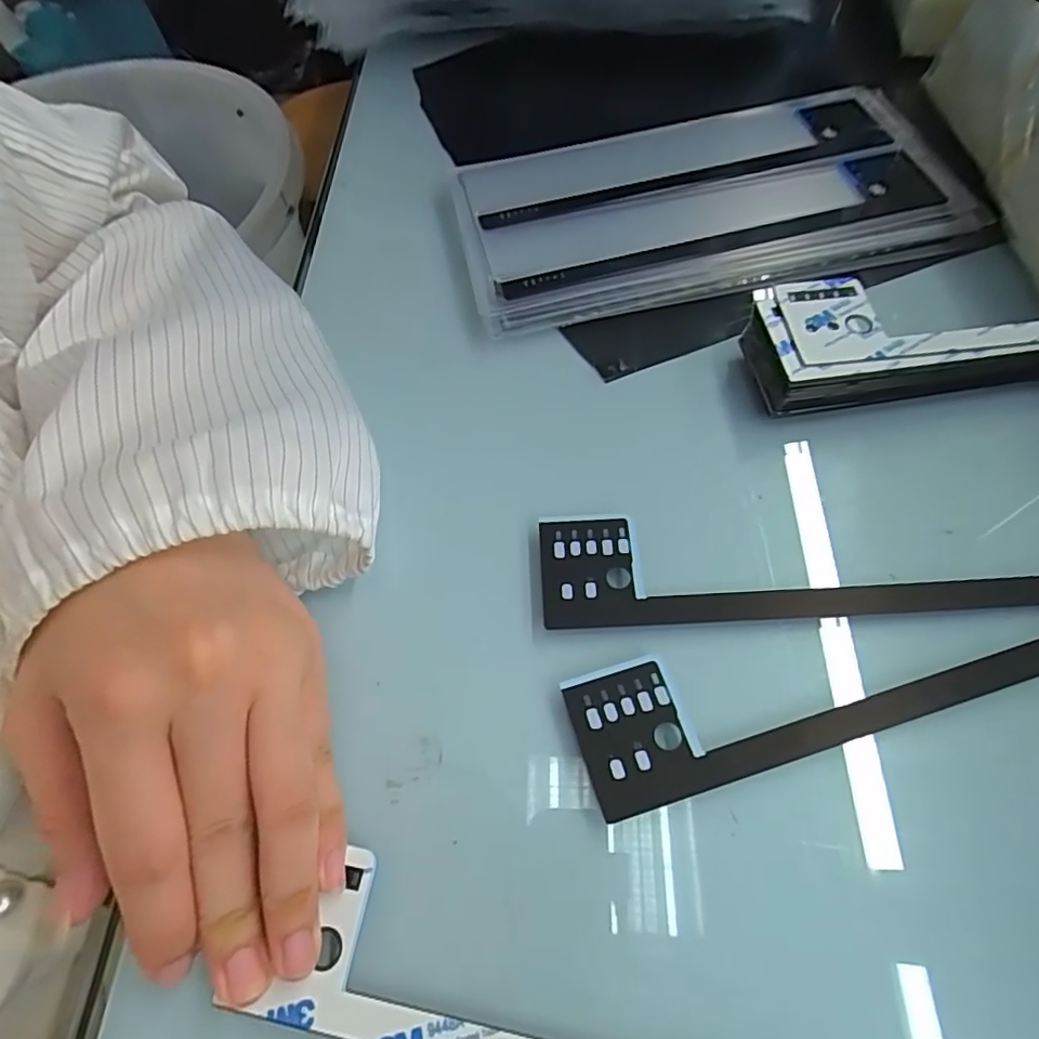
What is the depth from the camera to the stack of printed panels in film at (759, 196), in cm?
31.4
